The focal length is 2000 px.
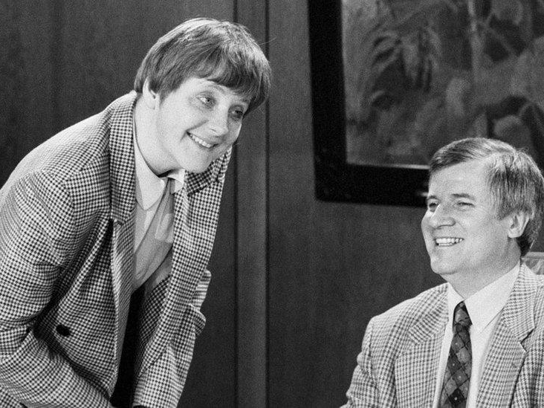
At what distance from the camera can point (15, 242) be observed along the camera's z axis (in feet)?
13.1

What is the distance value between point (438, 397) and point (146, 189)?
88 centimetres

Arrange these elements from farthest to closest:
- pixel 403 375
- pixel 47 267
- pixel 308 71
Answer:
pixel 308 71
pixel 403 375
pixel 47 267

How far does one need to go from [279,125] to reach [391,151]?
73 cm

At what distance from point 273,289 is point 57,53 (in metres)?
1.43

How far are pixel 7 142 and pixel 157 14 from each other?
105 centimetres

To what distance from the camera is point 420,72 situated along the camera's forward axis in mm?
6409

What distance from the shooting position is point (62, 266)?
4184 mm

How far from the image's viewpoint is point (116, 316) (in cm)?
445

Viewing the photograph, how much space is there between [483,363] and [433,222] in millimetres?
382

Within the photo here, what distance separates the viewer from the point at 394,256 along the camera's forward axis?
6.86m

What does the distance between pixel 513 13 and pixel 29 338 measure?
2.35m

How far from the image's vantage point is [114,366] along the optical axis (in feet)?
15.0

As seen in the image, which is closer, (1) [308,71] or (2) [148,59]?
(2) [148,59]

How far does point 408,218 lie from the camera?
6.75 metres

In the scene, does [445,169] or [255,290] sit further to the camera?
[255,290]

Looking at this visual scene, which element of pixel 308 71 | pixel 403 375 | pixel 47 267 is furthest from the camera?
pixel 308 71

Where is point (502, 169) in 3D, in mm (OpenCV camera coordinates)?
(552, -84, 4776)

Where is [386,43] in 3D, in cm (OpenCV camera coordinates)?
(38, -52, 653)

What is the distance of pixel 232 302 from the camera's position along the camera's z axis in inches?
303

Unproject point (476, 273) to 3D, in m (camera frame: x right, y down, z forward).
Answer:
(0.48, 0.16, 4.75)

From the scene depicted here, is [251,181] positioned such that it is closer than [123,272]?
No

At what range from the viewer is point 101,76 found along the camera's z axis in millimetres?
7982
